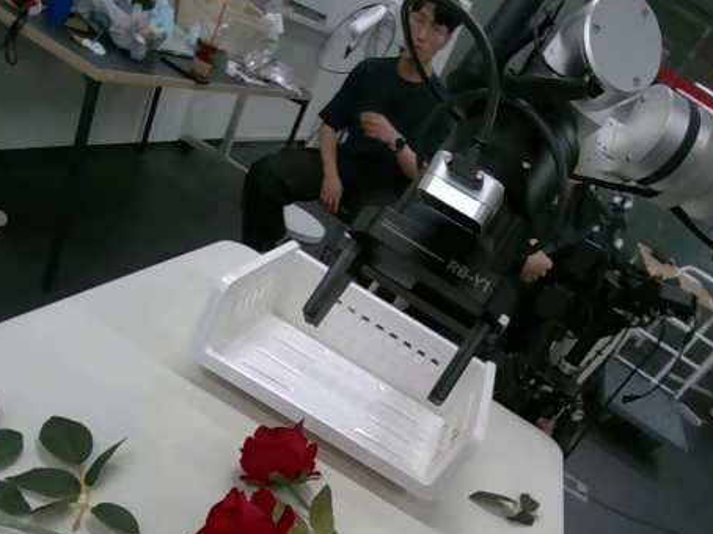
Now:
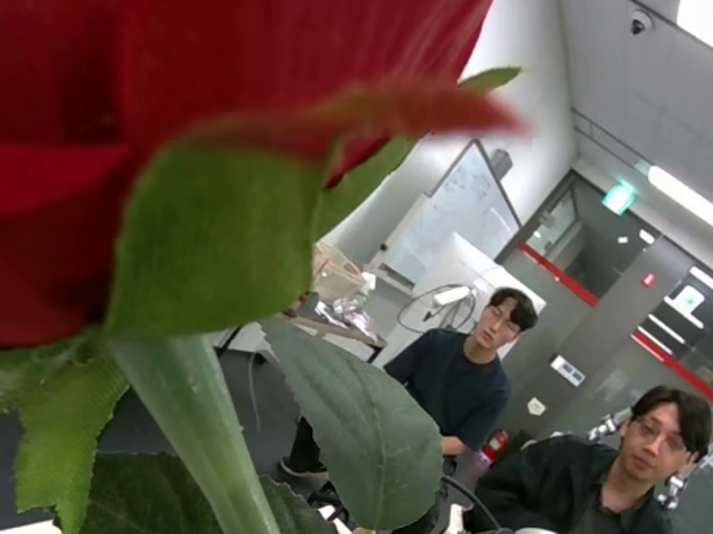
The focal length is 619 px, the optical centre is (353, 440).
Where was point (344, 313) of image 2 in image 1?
[259, 68]
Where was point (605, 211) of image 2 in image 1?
out of view
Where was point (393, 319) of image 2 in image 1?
[312, 65]
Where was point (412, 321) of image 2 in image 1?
[333, 62]
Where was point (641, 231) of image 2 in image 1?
out of view
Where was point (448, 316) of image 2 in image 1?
[369, 46]
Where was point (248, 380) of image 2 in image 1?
[180, 172]
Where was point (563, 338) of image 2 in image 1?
hidden
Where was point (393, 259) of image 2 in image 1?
out of view
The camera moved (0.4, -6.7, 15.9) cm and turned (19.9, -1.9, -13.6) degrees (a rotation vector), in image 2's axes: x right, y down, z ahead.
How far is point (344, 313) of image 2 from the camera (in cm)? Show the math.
Match in image 1: (259, 68)
Lens distortion: small
Without the rotation = (259, 68) rotated by (-19.9, 1.9, 13.6) degrees = (345, 310)
Parallax in y = 310 - 313 = -3 px, too small to triangulate
Depth ≈ 308.3 cm
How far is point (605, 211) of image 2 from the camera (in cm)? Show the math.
Match in image 1: out of view, so can't triangulate
Depth ≈ 513.4 cm
